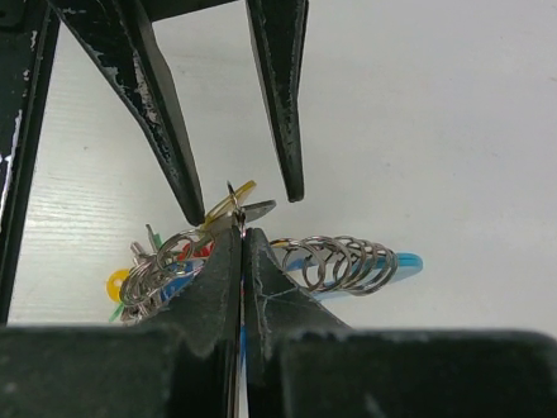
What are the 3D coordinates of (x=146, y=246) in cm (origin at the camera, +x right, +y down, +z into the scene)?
(-9.2, 2.6, 34.0)

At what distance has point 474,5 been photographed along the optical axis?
0.470 m

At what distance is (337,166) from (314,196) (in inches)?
1.28

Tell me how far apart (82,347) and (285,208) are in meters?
0.337

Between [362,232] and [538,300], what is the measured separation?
0.149m

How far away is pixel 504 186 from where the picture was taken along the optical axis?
1.374ft

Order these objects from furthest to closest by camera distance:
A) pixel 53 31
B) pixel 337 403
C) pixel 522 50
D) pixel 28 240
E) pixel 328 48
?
pixel 522 50 → pixel 328 48 → pixel 53 31 → pixel 28 240 → pixel 337 403

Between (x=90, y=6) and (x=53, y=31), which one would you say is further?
(x=53, y=31)

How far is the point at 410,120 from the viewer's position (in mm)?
416

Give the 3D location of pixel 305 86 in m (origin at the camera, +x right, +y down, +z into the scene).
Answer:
(0.022, -0.101, 0.404)

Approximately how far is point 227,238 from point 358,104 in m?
0.304

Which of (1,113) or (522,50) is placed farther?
(522,50)

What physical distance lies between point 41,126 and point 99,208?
77 millimetres

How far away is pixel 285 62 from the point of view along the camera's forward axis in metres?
0.133

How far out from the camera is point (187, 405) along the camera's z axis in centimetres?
4.6

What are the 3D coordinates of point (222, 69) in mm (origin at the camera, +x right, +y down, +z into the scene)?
(-45, -113, 390)

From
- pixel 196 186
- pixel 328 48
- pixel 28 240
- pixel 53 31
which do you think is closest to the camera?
pixel 196 186

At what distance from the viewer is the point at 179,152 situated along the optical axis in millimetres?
144

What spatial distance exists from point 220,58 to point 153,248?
0.534 ft

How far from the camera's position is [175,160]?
0.144m

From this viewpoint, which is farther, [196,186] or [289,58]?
[196,186]

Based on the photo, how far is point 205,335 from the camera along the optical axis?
0.073 m

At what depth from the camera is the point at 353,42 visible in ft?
1.399
